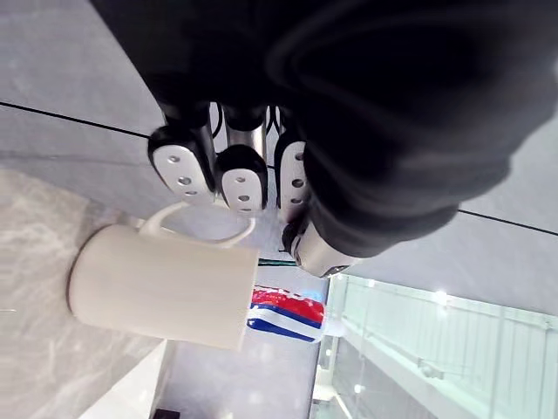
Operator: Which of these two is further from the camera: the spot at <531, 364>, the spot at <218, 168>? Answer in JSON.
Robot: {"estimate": "spot at <531, 364>"}
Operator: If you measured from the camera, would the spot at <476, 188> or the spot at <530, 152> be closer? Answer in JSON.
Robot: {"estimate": "spot at <476, 188>"}
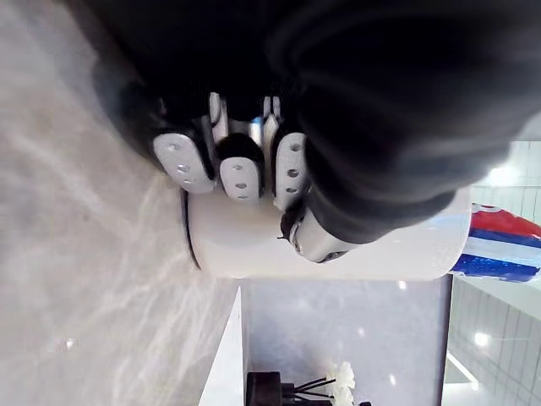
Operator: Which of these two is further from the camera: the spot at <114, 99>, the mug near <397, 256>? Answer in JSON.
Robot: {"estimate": "mug near <397, 256>"}
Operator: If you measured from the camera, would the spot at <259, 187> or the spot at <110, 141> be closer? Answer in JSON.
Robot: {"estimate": "spot at <110, 141>"}
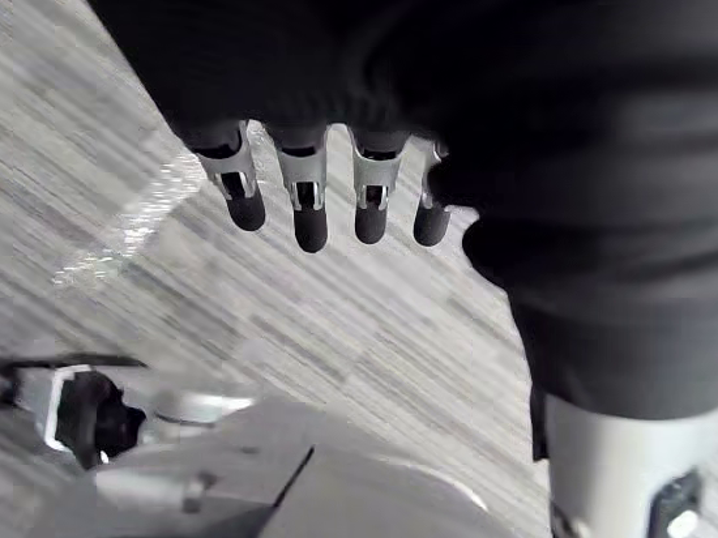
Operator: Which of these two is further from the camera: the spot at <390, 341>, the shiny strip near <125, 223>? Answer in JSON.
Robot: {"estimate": "spot at <390, 341>"}
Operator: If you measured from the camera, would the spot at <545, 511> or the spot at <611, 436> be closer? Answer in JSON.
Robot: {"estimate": "spot at <611, 436>"}
